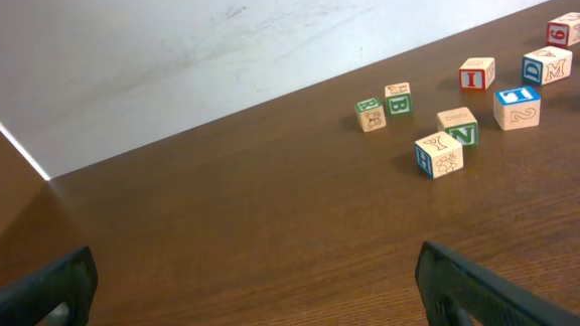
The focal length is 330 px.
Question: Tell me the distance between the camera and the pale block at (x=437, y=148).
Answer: 30.8 cm, roughly.

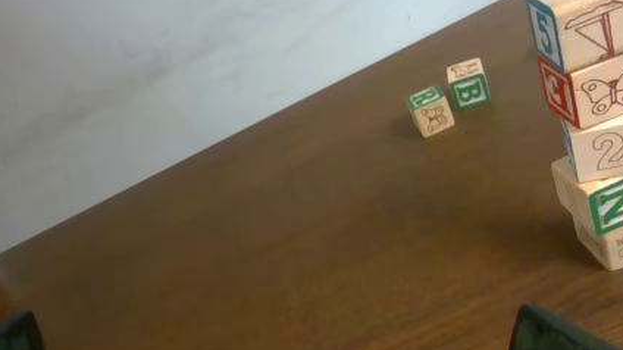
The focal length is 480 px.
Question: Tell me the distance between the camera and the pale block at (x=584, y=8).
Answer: 18.2 cm, roughly.

